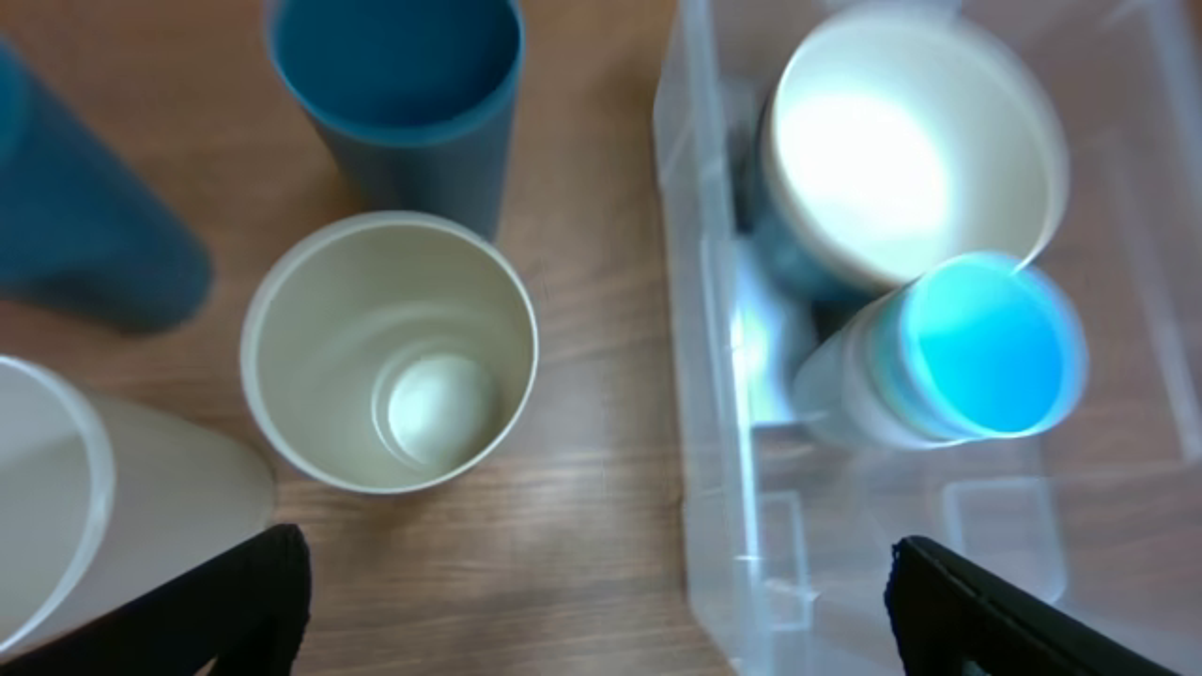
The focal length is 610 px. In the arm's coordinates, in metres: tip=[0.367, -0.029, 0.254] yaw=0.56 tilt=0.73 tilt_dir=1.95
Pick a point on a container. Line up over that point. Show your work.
Container: pixel (1065, 506)
Spot straight below the gripper: (528, 516)
Gap right in the image ≈ 0.349 m
Gap up in the image ≈ 0.007 m
Image right, in the arm's axes = (cos(yaw), sin(yaw)) = (cos(0.56), sin(0.56)) = (0.847, 0.531)
Image up, in the arm's axes = (-sin(yaw), cos(yaw)) = (-0.531, 0.847)
Move = gap right × image right + gap up × image up = 0.349 × (0.847, 0.531) + 0.007 × (-0.531, 0.847) = (0.292, 0.191) m
Target = tip + move = (0.367, -0.029) + (0.292, 0.191) = (0.659, 0.162) m
Distance to move = √(0.292² + 0.191²) = 0.349 m
Lined up to begin with (within 0.02 m)? 0.349 ≥ 0.02, so no
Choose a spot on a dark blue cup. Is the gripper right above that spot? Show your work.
Dark blue cup: pixel (399, 68)
Spot straight below the gripper: (528, 516)
Gap right in the image ≈ -0.065 m
Gap up in the image ≈ 0.177 m
Image right, in the arm's axes = (cos(yaw), sin(yaw)) = (cos(0.56), sin(0.56)) = (0.847, 0.531)
Image up, in the arm's axes = (-sin(yaw), cos(yaw)) = (-0.531, 0.847)
Move = gap right × image right + gap up × image up = -0.065 × (0.847, 0.531) + 0.177 × (-0.531, 0.847) = (-0.149, 0.115) m
Target = tip + move = (0.367, -0.029) + (-0.149, 0.115) = (0.218, 0.086) m
Distance to move = √((-0.149)² + 0.115²) = 0.188 m
Lined up (within 0.02 m)? 0.188 ≥ 0.02, so no
